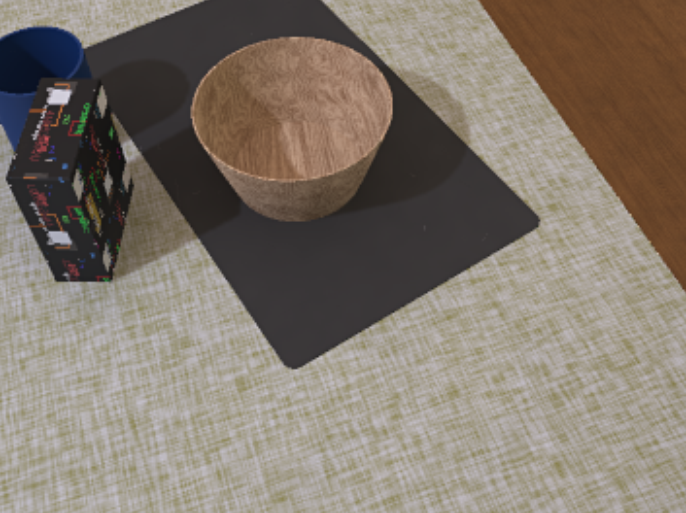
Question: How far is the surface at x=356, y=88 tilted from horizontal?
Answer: Approx. 74 degrees.

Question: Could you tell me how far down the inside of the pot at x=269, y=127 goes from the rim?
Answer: Approx. 0.081 m.

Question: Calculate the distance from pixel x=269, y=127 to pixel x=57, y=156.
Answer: Approx. 0.233 m.

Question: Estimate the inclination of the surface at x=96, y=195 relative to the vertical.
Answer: Approx. 0 degrees.

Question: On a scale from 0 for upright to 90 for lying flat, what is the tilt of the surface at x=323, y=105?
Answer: Approx. 17 degrees.

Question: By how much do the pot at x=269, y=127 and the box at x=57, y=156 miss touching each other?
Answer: Approx. 0.063 m.

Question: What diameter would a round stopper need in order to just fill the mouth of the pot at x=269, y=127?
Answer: Approx. 0.160 m.

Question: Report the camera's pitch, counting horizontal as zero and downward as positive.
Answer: Approx. 56 degrees.

